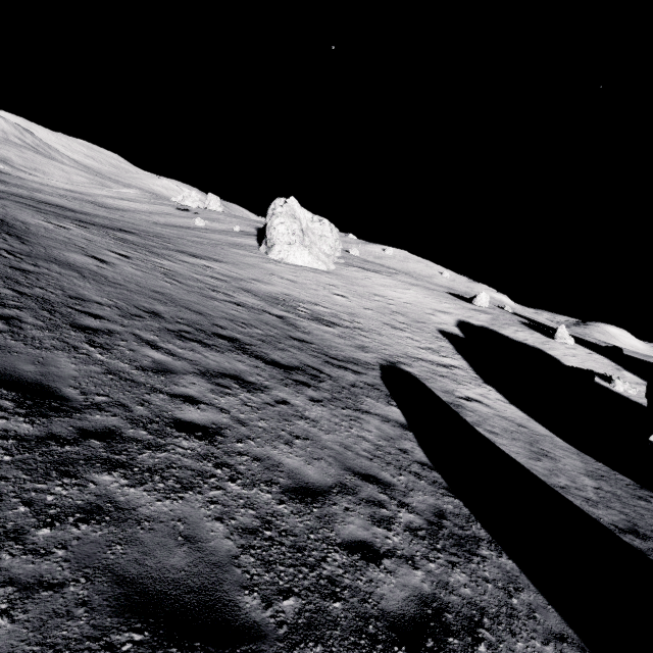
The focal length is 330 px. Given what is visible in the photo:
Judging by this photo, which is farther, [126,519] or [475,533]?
[475,533]

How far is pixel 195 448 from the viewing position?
5055 mm

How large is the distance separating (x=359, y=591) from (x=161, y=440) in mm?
3357

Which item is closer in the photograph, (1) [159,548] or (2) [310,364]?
(1) [159,548]

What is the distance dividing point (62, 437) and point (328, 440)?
4678 mm

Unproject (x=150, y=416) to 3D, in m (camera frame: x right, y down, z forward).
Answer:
(-2.88, 1.48, 5.34)

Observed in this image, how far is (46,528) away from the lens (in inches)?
118

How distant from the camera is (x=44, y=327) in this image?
6.72 metres

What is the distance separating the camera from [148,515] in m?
3.57

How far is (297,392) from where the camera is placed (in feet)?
29.9

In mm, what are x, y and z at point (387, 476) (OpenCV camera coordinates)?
(1246, 3090, 6703)

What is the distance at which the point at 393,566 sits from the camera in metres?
4.40

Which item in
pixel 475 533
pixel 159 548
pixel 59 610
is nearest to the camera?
pixel 59 610

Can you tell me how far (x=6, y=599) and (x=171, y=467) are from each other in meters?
2.07

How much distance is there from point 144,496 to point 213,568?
3.90 feet

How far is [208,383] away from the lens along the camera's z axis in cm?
742

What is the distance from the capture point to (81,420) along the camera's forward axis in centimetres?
454

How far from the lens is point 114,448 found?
4.32 meters

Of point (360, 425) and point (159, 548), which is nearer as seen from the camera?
point (159, 548)

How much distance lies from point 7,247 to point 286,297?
1382 cm

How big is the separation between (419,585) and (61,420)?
5.22m

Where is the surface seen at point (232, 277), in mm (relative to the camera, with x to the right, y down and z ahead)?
(-6386, -3349, 22094)

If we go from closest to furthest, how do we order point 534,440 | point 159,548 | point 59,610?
1. point 59,610
2. point 159,548
3. point 534,440
